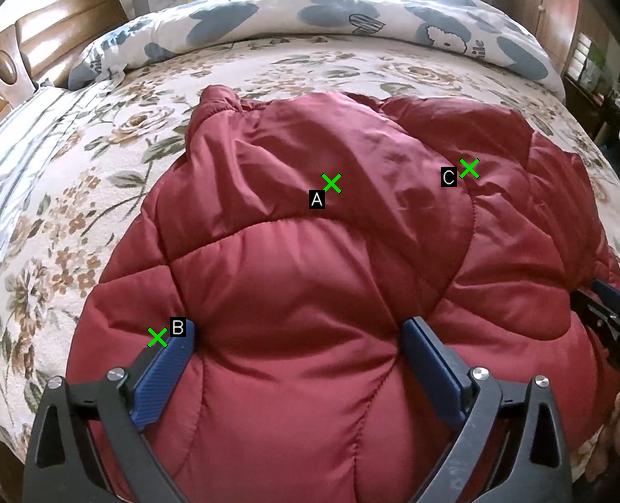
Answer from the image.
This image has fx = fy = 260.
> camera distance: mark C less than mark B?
No
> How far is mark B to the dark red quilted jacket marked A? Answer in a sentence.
The distance of mark B from the dark red quilted jacket marked A is about 11.0 centimetres.
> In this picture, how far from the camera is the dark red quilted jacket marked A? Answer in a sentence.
From the viewpoint of this photo, the dark red quilted jacket marked A is 11.9 centimetres away.
